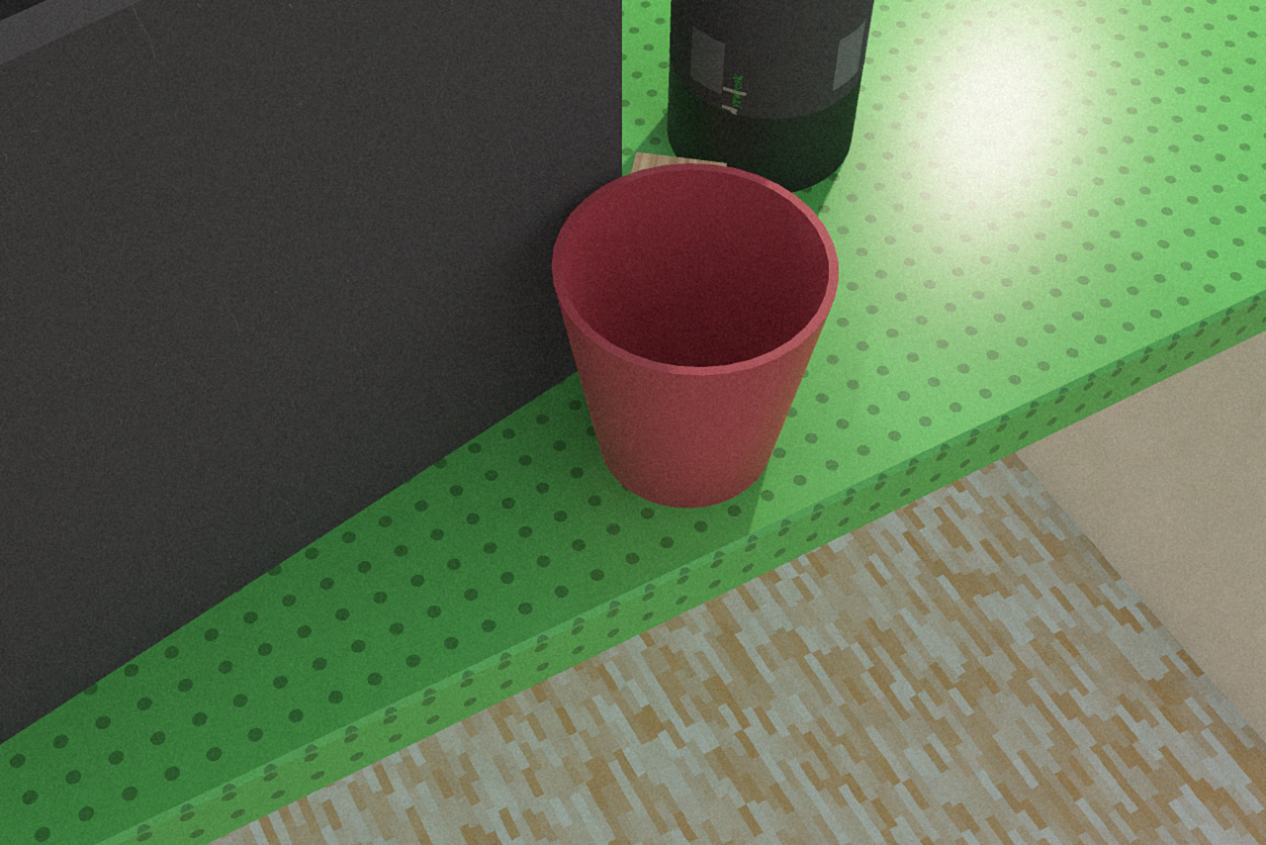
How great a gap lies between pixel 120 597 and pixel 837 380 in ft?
0.83

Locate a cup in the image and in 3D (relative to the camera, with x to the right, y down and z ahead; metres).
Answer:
[691, 305], at (0.020, -0.040, 0.529)

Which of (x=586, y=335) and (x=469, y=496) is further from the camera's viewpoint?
(x=469, y=496)

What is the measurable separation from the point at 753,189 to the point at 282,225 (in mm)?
158

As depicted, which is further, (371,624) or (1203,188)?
(1203,188)

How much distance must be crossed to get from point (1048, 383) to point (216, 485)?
29.2 cm

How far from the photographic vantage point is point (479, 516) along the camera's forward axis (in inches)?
20.29

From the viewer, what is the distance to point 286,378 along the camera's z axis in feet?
1.46

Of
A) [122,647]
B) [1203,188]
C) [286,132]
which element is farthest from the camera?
[1203,188]

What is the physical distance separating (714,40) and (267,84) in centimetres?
22.6

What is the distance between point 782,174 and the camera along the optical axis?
599 millimetres

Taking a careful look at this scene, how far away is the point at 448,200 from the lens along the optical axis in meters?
0.44

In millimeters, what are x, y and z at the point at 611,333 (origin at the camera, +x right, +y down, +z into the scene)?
(-7, -30, 521)

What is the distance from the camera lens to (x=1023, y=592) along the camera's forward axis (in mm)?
1369

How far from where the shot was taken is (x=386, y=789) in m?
1.25

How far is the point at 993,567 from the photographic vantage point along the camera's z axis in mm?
1385

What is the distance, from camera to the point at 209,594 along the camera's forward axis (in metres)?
0.49

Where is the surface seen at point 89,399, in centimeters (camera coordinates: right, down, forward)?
(-14.1, -0.6, 39.8)
